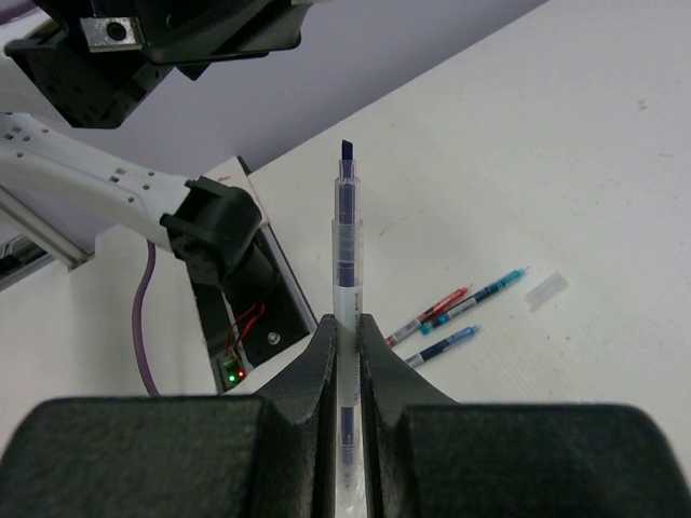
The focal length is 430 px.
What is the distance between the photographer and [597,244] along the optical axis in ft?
1.344

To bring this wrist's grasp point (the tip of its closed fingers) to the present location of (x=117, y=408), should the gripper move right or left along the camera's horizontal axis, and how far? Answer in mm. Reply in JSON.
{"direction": "left", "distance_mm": 18}

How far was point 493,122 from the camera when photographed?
1.853ft

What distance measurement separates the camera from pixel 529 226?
1.471ft

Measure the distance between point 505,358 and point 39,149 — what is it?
46.5 centimetres

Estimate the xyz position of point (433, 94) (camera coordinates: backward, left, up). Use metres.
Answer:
(-0.648, -0.121, 0.262)

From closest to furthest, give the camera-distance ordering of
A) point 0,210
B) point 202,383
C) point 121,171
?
point 121,171, point 202,383, point 0,210

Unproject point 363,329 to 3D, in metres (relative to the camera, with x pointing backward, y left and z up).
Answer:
(-0.129, -0.003, -0.019)

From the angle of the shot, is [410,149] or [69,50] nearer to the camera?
[69,50]

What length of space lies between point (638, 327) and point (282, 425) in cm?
39.8

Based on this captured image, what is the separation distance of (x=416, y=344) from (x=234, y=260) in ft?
0.632

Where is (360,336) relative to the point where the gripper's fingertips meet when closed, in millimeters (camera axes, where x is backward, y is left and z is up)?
(21, -3, -3)

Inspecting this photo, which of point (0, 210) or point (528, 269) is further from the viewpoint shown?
point (0, 210)

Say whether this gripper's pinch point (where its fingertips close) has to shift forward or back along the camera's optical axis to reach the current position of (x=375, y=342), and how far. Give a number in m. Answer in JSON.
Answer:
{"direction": "back", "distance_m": 0.033}

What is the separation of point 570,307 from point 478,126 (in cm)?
29.5

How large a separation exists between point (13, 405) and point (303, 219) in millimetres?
432

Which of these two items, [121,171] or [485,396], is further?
[121,171]

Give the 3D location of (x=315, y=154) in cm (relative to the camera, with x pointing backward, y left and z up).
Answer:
(-65.1, 5.9, 17.0)

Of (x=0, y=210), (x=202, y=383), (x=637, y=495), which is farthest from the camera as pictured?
(x=0, y=210)

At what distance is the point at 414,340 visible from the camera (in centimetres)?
41.1

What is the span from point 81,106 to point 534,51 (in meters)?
0.618

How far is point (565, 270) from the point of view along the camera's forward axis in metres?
0.405

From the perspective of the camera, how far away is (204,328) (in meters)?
0.502

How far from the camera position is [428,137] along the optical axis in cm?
59.0

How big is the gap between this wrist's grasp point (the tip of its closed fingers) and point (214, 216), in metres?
0.287

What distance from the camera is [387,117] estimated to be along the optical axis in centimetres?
65.2

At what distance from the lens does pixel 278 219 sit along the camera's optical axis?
589 mm
